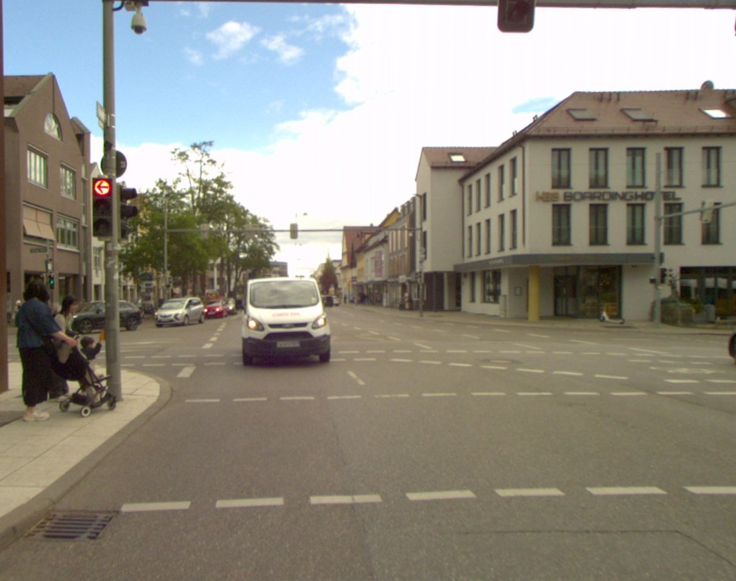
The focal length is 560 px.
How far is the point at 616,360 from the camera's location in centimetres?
1494

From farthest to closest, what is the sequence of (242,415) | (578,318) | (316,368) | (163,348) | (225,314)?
(225,314)
(578,318)
(163,348)
(316,368)
(242,415)

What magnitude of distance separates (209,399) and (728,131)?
35.6 metres

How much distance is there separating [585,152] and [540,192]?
11.0 ft

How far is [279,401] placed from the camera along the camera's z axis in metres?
8.61

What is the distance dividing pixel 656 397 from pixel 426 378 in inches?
141

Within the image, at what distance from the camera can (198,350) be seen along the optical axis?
1660cm

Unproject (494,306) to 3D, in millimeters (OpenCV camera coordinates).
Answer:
(8169, 1118, 39773)

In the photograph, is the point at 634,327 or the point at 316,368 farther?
the point at 634,327

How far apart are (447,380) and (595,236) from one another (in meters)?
26.8

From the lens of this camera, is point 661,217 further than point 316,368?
Yes

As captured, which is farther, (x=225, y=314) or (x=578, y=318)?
(x=225, y=314)

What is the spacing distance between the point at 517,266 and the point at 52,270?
29303mm

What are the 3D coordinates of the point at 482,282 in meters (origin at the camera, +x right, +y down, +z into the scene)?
(7.87, -0.57, 42.40)

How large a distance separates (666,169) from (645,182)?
1.24 metres

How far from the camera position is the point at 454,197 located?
46.1m

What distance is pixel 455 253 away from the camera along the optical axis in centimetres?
4622

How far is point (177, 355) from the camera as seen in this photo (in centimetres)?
1528

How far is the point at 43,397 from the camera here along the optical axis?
6.24m

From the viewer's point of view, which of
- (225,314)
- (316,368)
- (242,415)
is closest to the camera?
(242,415)

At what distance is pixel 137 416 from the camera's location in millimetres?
7347

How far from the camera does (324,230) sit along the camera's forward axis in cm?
3823

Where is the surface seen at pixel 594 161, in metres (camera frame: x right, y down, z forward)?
(12.56, -7.33, 34.76)
